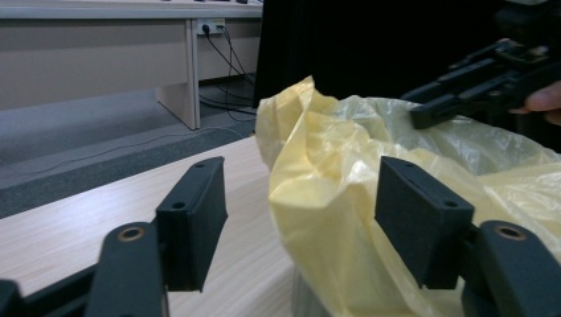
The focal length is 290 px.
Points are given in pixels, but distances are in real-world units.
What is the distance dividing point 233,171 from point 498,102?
0.373 metres

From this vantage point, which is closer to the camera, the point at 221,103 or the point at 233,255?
the point at 233,255

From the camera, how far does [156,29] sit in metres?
1.407

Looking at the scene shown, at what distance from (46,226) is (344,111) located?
0.380 metres

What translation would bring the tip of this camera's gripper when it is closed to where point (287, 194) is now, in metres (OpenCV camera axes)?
(-0.006, 0.014, 0.047)

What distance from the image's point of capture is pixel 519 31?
252 mm

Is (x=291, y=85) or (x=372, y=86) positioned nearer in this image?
(x=372, y=86)

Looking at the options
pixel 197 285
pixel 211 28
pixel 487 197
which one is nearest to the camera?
pixel 197 285

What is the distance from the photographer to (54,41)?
1.180m

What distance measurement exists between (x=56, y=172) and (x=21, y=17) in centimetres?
66.5

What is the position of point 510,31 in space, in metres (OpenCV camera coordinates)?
(0.213, -0.117, 0.262)

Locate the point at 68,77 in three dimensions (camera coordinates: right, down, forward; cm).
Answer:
(-94.2, -36.1, 126.8)

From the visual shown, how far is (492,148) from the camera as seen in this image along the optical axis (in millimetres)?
246

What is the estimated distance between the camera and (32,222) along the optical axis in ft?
1.160

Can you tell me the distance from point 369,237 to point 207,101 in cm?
220.2

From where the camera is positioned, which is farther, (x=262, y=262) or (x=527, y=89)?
(x=262, y=262)

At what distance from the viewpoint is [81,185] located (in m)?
1.300

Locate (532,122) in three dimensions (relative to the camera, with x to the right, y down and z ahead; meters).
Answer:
(0.246, -0.035, 0.276)

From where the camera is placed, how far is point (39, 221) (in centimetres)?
35.6

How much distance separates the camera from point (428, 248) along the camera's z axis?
0.244 feet

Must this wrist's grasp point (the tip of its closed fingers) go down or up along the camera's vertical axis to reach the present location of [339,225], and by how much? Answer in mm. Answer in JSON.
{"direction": "down", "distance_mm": 27}

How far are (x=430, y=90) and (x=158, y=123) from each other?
1.847m

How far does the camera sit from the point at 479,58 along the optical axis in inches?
11.08

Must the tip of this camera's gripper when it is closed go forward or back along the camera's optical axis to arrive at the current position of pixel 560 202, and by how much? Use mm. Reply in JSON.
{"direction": "forward", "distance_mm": 74}

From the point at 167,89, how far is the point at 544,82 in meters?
1.983

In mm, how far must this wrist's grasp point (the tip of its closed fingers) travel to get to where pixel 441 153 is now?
203

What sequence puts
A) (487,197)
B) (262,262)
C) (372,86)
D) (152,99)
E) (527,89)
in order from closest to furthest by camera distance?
(487,197) < (527,89) < (262,262) < (372,86) < (152,99)
